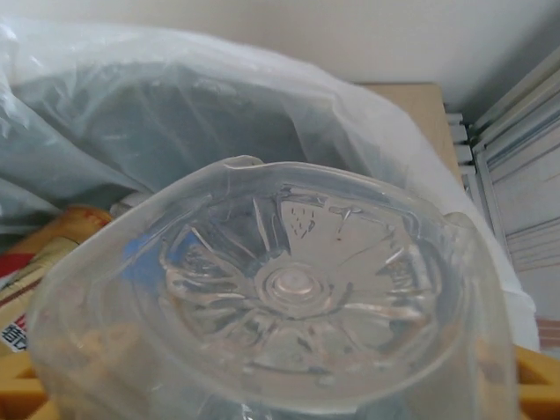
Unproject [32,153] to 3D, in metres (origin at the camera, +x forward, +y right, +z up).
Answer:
(0.143, -0.104, 0.024)

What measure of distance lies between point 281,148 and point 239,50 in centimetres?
4.1

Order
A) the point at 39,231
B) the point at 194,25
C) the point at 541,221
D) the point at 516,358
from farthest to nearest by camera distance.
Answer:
1. the point at 541,221
2. the point at 194,25
3. the point at 39,231
4. the point at 516,358

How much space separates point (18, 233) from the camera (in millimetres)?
167

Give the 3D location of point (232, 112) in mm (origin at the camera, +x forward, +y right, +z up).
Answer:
(139, -19, 39)

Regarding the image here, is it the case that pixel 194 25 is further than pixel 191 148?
Yes

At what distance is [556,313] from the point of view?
38.1 cm

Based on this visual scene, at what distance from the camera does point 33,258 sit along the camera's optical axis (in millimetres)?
144

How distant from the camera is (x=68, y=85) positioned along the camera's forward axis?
5.07 inches

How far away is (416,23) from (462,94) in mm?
171

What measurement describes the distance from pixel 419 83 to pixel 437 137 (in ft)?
0.277

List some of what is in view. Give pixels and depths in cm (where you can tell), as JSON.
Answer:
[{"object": "white bag", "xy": [174, 96], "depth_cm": 13.7}, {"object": "clear bottle", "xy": [298, 290]}]

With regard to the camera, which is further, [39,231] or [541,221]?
[541,221]

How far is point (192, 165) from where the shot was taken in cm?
17.8

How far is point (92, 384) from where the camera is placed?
0.064 metres

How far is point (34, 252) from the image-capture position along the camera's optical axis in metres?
0.147

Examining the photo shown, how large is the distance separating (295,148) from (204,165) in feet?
0.187

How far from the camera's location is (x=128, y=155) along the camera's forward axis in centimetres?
16.6
